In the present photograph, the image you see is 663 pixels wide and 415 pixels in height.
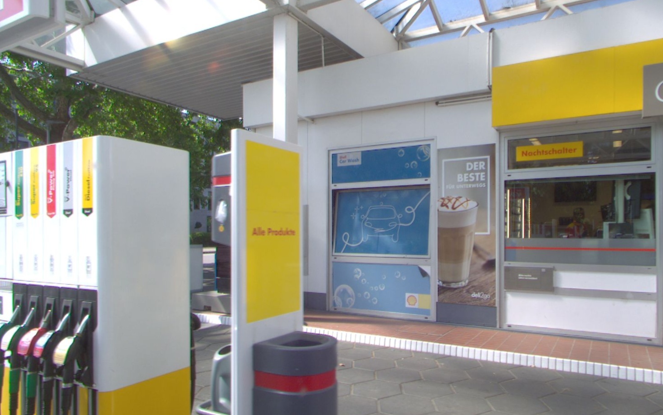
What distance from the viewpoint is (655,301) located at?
522 cm

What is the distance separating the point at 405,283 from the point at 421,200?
132cm

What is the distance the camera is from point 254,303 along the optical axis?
7.55 m

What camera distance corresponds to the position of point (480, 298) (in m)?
6.37

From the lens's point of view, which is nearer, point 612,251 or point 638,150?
point 612,251

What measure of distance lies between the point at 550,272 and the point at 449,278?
146cm

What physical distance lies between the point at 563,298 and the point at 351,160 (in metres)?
3.97

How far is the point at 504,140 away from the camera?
637cm

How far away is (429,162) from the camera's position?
698 cm

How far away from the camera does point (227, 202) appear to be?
1875 millimetres

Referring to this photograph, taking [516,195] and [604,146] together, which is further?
[516,195]

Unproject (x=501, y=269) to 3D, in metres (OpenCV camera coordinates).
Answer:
(2.49, 0.87, 6.29)

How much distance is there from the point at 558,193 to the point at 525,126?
5.01m

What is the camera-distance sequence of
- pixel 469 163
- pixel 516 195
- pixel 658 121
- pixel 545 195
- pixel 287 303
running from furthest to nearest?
pixel 545 195, pixel 516 195, pixel 287 303, pixel 469 163, pixel 658 121

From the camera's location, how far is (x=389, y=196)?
295 inches

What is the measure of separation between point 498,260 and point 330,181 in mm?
3225

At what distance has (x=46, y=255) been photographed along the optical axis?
247 centimetres

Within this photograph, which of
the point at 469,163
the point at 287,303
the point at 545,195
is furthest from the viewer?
the point at 545,195

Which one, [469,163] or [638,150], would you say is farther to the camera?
[638,150]

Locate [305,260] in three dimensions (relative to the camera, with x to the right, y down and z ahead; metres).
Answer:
(-0.12, 0.25, 2.15)

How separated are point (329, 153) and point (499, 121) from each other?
10.0 feet

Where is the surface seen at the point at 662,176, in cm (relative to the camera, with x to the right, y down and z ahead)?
(410, -38, 522)

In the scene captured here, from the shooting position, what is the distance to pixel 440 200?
684 cm
